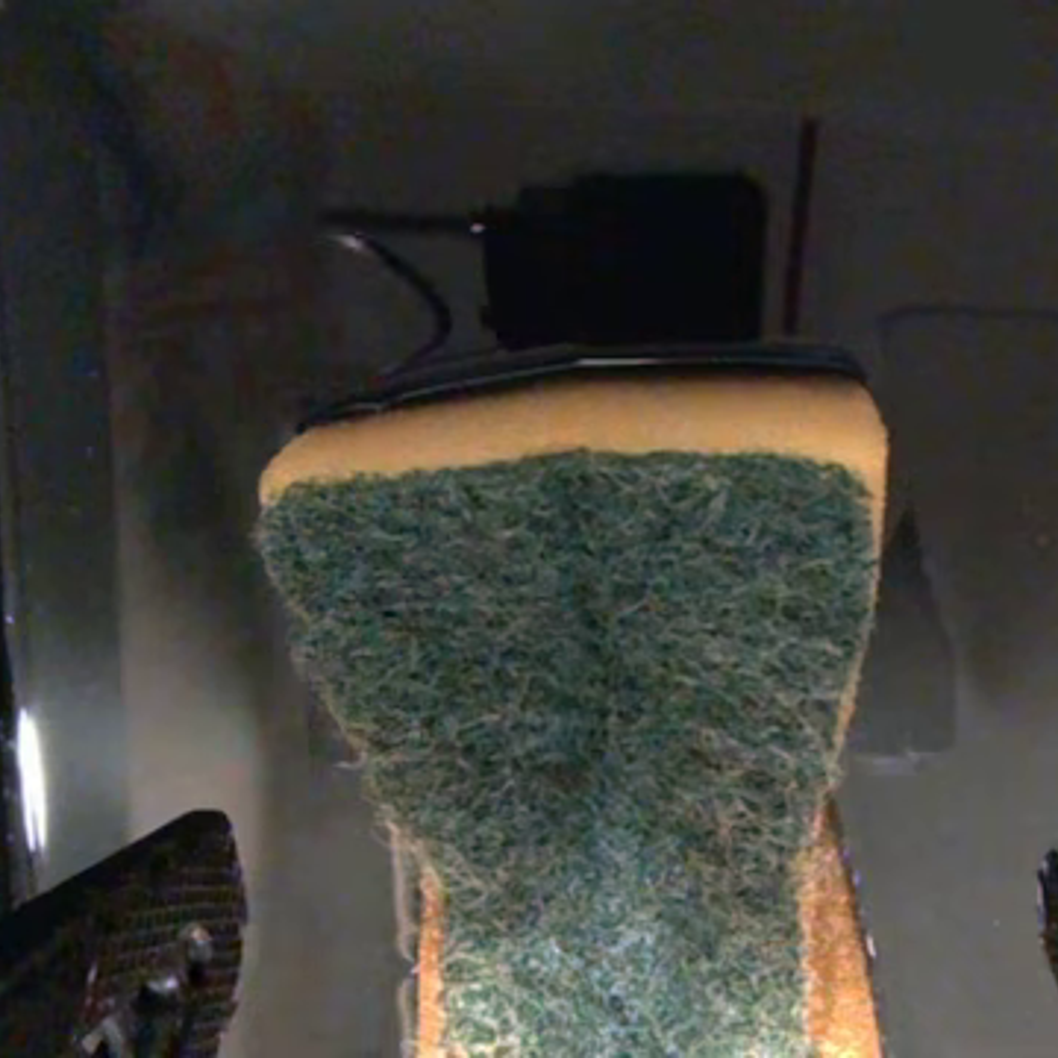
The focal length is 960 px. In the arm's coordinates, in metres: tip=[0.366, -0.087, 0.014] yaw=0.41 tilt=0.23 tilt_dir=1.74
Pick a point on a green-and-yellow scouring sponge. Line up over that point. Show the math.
Green-and-yellow scouring sponge: at (577, 677)
Going straight down, the gripper lands at: (633, 866)
Error right in the image: about -0.005 m
Error up in the image: about 0.025 m
Image right, in the arm's axes = (cos(yaw), sin(yaw)) = (cos(0.41), sin(0.41)) = (0.917, 0.399)
Image up, in the arm's axes = (-sin(yaw), cos(yaw)) = (-0.399, 0.917)
Move = error right * image right + error up * image up = -0.005 * (0.917, 0.399) + 0.025 * (-0.399, 0.917) = (-0.015, 0.021) m
Target = tip + move = (0.366, -0.087) + (-0.015, 0.021) = (0.351, -0.066) m
Distance to move = sqrt((-0.015)^2 + 0.021^2) = 0.026 m
Lined up before moving (within 0.02 m)? 0.026 >= 0.02, so no
